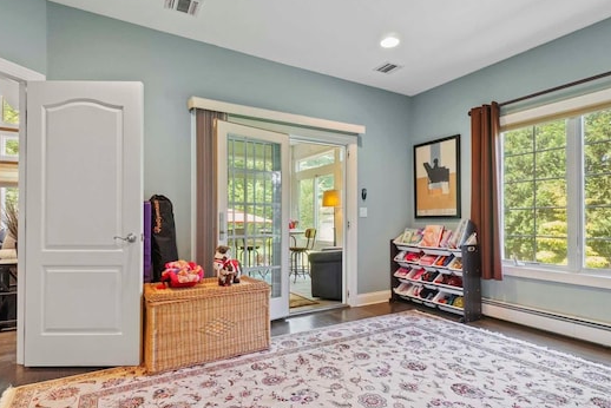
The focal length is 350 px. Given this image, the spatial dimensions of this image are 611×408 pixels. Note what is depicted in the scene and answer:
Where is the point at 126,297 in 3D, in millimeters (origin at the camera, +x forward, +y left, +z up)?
(2581, 1306, -688)

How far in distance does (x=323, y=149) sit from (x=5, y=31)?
18.6 ft

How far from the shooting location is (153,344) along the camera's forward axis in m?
2.43

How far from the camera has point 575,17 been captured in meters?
3.03

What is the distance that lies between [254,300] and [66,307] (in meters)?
1.34

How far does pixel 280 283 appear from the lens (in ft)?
12.6

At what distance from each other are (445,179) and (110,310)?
383 centimetres

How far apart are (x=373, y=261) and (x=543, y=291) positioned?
1.88 m

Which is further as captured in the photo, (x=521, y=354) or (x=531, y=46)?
(x=531, y=46)

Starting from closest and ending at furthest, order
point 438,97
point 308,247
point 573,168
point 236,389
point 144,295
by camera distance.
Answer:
point 236,389 → point 144,295 → point 573,168 → point 438,97 → point 308,247

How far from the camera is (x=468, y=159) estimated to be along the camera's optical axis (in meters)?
4.17

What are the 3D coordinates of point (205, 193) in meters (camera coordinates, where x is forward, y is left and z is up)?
(3.34, 0.94, 0.09)

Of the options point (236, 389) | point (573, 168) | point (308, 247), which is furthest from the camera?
point (308, 247)

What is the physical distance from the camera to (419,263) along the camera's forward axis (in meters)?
4.24

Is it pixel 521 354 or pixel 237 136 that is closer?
pixel 521 354

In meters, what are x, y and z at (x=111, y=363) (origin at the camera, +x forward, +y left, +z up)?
(2.54, 1.40, -1.16)

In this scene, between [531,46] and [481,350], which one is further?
[531,46]

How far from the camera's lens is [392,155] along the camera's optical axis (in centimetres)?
483

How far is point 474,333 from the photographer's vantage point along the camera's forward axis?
3.25 metres

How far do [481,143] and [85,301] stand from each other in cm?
401

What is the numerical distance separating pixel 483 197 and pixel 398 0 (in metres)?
2.19

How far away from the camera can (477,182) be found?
153 inches

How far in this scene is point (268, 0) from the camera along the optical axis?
2.84 m
